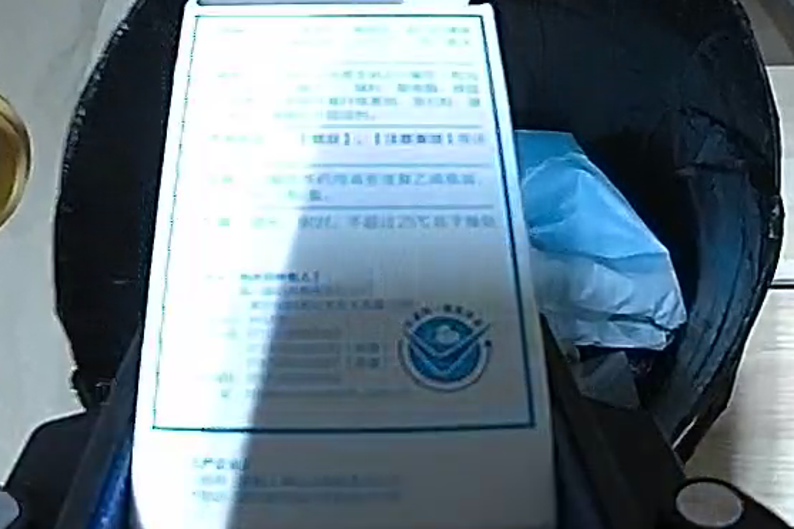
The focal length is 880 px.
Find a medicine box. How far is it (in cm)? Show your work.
Location: (348, 260)
Endpoints: (150, 259), (529, 241)
Size in the image = sqrt((529 - 150)^2 + (259 - 241)^2) = 379 px
Physical size: about 4.5 cm
Depth = focal length * physical size / size in the image = 880 * 4.5 / 379 = 10.4 cm
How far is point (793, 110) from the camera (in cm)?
43.9
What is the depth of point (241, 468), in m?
0.088
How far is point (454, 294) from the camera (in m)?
0.098
